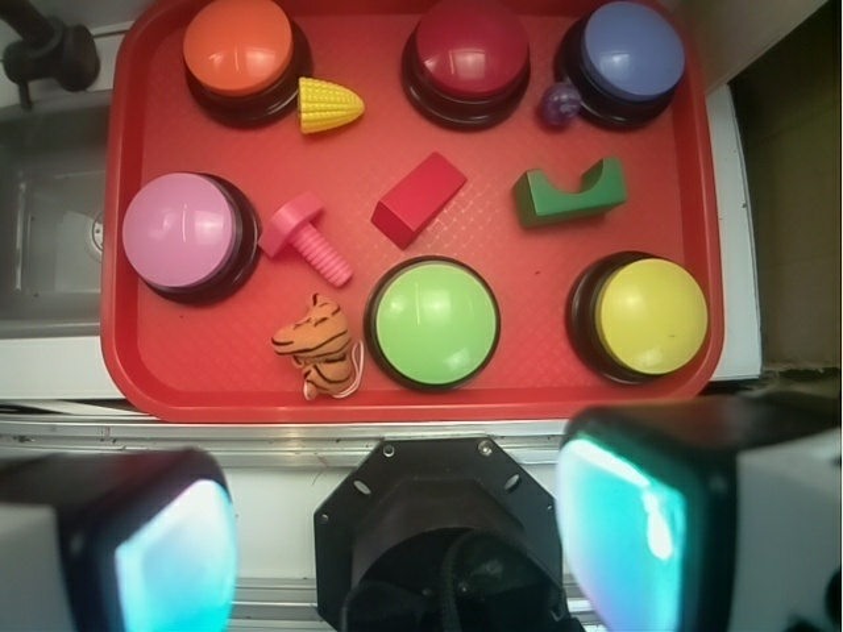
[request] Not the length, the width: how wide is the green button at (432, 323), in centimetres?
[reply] 8.3
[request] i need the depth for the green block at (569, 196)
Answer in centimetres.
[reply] 26.2
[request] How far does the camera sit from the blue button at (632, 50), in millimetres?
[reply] 262
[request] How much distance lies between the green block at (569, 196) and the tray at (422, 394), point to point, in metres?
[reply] 0.154
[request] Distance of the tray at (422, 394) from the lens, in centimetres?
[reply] 28.2
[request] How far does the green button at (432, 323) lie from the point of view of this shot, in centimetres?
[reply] 25.5
